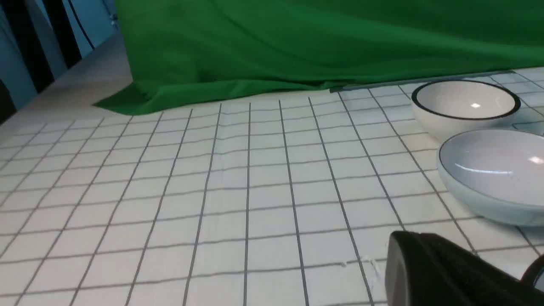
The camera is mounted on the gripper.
- Which object, the spot at x=31, y=109 or the spot at x=483, y=151, has more distance to the camera?
= spot at x=31, y=109
- I wonder if the spot at x=463, y=190 is further away from the camera than the spot at x=298, y=43. Return a boolean.
= False
- Camera-to-spot at x=178, y=196 range? [cm] Leave out the unit.
= 47.2
- What is the distance between the camera and the spot at x=300, y=105? [cm] Leave out the unit.
= 63.8
- How far off is the spot at x=228, y=144 from whoever took this picture? [cm] Leave out the unit.
= 55.6
- Length of the straight line joining the spot at x=178, y=196 and the spot at x=298, y=43? [cm] Leave out the unit.
= 33.4
- Please estimate how far the spot at x=463, y=190 lies from the spot at x=483, y=151. [cm] Leave out the unit.
= 9.4
- The spot at x=300, y=105 and the spot at x=31, y=109: distance? [cm] Leave out the unit.
= 51.1
